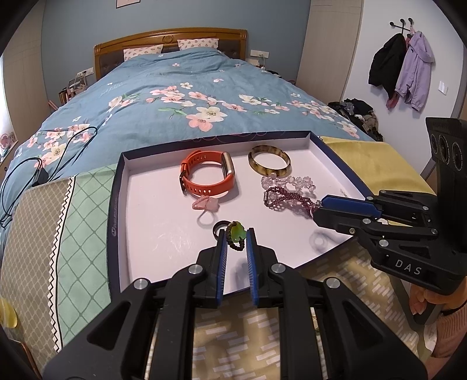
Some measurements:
The true width of the orange watch is 0.061 m.
Of the blue floral duvet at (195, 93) and the pink charm at (205, 202), the shallower in depth is the pink charm.
